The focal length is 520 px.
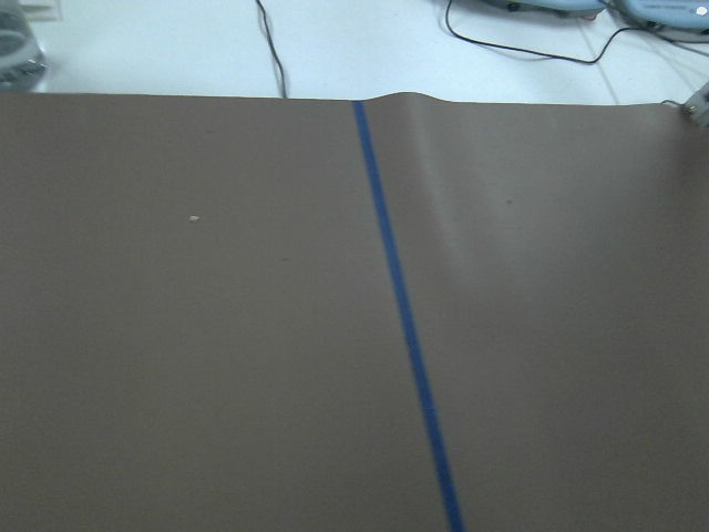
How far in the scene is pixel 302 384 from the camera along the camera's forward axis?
1.181 ft

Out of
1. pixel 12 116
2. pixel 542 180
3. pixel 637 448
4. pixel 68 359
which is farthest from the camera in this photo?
pixel 542 180

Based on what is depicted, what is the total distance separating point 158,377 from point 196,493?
7.9 cm

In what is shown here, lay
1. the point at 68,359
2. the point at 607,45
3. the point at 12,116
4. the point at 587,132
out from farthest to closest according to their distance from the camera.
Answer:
the point at 607,45
the point at 587,132
the point at 12,116
the point at 68,359

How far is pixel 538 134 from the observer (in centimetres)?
50.7

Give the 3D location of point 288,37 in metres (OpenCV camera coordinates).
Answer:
(-0.084, -0.292, 0.648)

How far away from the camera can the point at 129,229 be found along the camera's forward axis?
1.271 feet

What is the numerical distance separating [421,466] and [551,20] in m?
0.698

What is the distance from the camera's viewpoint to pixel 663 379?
1.344 feet

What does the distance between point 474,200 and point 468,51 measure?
0.339m

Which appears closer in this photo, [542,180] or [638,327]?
[638,327]

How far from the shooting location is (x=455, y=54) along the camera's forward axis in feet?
2.269

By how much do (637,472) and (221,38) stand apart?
0.613 meters

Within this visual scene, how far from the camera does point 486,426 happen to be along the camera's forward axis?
369 mm

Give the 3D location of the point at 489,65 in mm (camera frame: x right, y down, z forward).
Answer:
(180, -273, 694)

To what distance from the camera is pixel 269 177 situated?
43.0 centimetres

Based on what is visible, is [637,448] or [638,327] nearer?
[637,448]

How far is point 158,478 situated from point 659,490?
34.6cm

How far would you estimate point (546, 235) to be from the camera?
0.454 meters

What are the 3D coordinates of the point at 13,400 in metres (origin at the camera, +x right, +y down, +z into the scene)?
(-0.216, 0.083, 0.324)

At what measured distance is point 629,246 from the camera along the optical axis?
1.524 ft

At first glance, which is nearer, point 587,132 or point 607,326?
point 607,326

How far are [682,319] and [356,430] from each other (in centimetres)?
30.0
